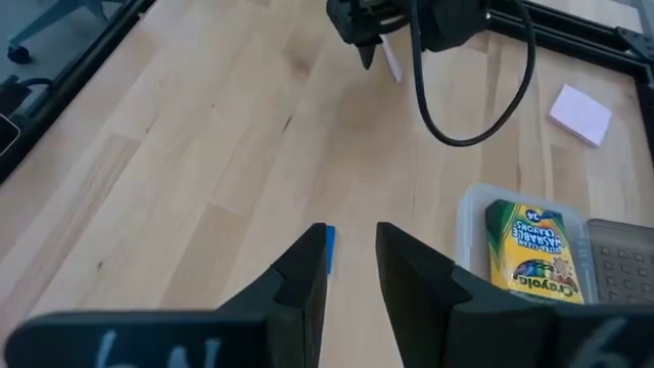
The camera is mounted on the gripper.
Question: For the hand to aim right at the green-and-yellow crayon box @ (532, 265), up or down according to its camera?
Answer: down

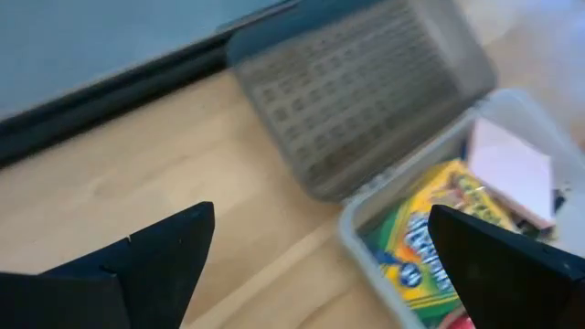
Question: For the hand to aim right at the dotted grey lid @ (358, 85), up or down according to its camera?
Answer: up

